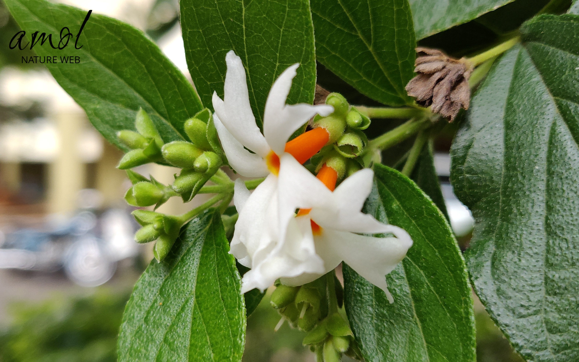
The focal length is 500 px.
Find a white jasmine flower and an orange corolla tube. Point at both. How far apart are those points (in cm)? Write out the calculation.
White jasmine flower: pixel (263, 158), depth ≈ 6.6 cm
Orange corolla tube: pixel (330, 184), depth ≈ 7.1 cm
Offset in the image plane ≈ 1.0 cm
Depth offset = 7.1 − 6.6 = 0.5 cm
Straight-line distance = √(offset in the image plane² + depth offset²) = √(1.0² + 0.5²) = 1.1 cm
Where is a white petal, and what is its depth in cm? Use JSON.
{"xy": [240, 107], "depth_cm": 6.3}
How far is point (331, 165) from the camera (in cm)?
7.3
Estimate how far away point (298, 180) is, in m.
0.058
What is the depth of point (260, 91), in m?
0.081
